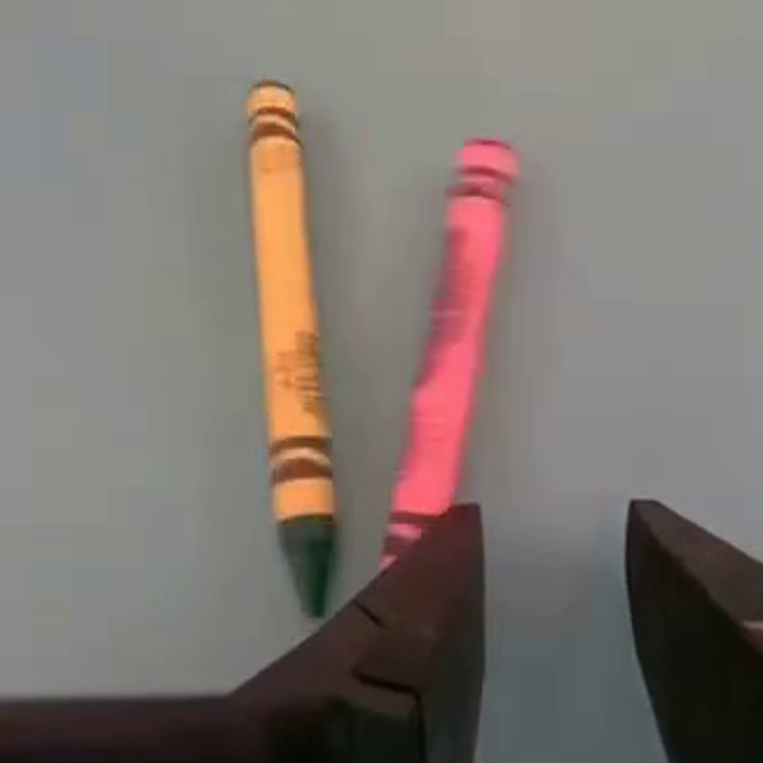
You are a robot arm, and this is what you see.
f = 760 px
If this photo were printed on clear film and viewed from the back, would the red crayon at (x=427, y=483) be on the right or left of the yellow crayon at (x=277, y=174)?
left
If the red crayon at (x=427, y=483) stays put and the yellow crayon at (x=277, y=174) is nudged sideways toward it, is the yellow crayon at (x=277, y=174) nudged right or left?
right
